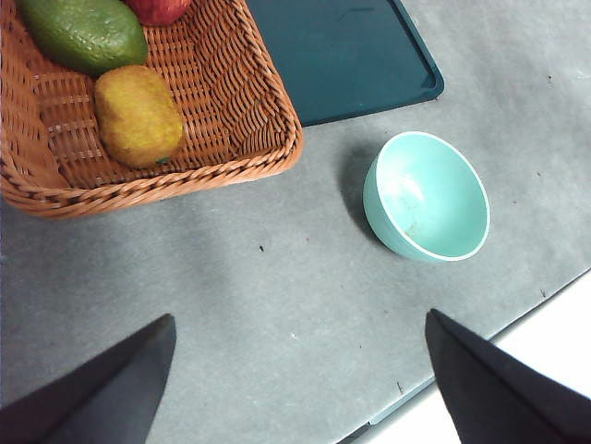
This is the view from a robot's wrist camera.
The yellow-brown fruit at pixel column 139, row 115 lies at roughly 10.7 inches from the camera.
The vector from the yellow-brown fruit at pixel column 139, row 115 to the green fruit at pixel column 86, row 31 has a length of 2.6 inches.
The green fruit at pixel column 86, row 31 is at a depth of 10.9 inches.
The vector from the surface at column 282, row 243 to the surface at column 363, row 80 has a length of 8.5 inches.
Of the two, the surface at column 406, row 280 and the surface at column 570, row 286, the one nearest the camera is the surface at column 406, row 280.
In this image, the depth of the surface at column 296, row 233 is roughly 14.0 inches.
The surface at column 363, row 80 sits 17.8 inches from the camera.
